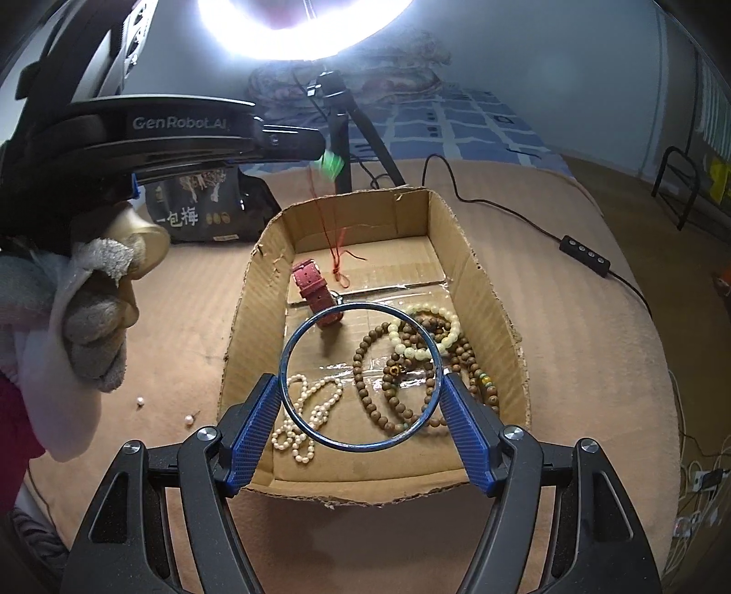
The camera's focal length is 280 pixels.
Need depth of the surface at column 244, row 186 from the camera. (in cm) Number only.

29.6

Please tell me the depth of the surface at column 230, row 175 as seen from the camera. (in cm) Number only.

28.4

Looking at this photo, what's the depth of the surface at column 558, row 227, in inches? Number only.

11.2

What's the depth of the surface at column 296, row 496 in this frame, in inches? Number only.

4.2

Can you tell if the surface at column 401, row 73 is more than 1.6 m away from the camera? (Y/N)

N

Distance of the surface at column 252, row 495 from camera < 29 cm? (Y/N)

Y

